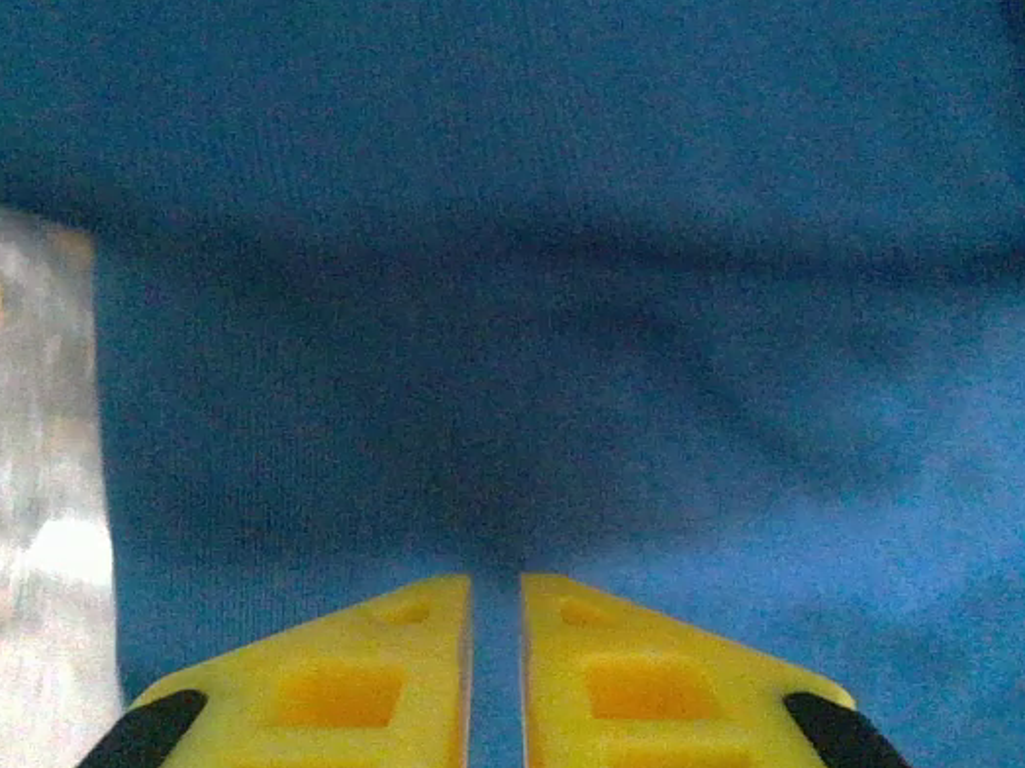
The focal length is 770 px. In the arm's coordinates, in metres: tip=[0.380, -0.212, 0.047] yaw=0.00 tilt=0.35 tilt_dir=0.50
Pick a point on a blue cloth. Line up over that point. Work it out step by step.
Blue cloth: pixel (592, 249)
Where the gripper would land: (442, 514)
Error right in the image ≈ 0.022 m
Error up in the image ≈ 0.040 m
Image right, in the arm's axes = (cos(yaw), sin(yaw)) = (cos(0.00), sin(0.00)) = (1.000, 0.000)
Image up, in the arm's axes = (-sin(yaw), cos(yaw)) = (0.000, 1.000)
Move = error right × image right + error up × image up = 0.022 × (1.000, 0.000) + 0.040 × (0.000, 1.000) = (0.022, 0.040) m
Goal = tip + move = (0.380, -0.212) + (0.022, 0.040) = (0.402, -0.172) m
Length of the move = √(0.022² + 0.040²) = 0.046 m
Lined up already (within 0.02 m)? 0.046 ≥ 0.02, so no
